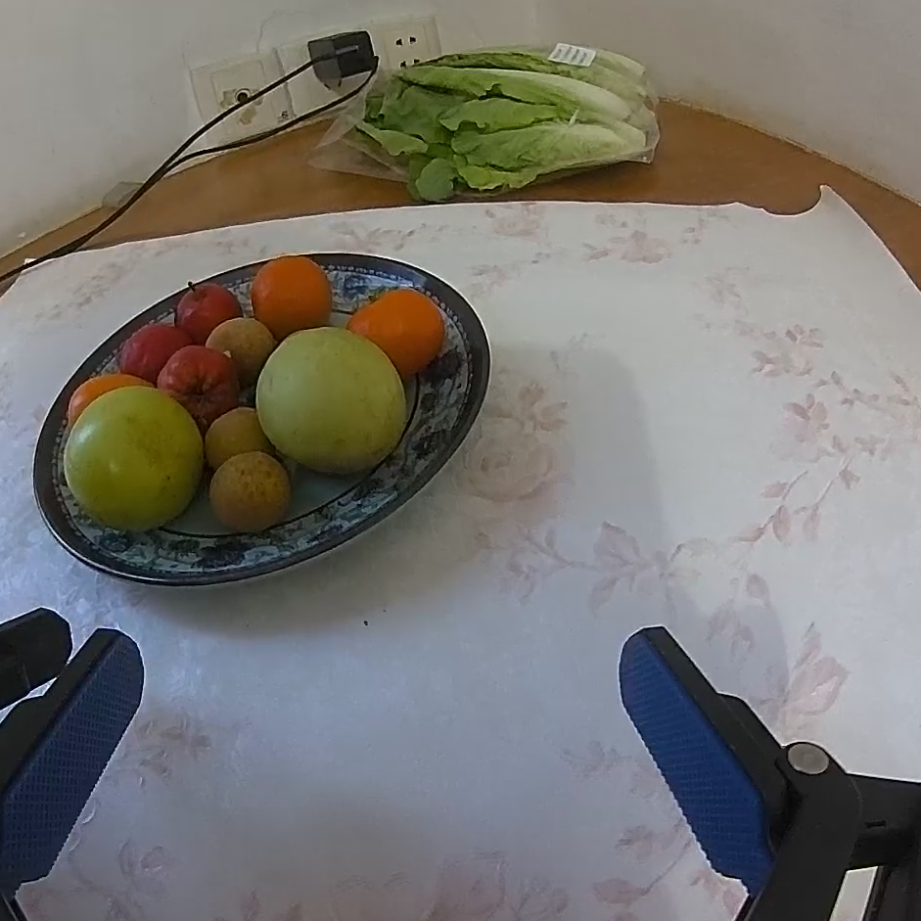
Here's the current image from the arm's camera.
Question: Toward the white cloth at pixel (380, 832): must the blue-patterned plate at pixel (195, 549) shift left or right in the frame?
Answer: Right.

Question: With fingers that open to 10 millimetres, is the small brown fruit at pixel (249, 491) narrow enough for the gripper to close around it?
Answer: No.

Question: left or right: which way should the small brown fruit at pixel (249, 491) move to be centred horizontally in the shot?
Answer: Right.

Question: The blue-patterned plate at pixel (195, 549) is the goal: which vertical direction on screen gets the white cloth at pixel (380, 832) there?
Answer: Up.

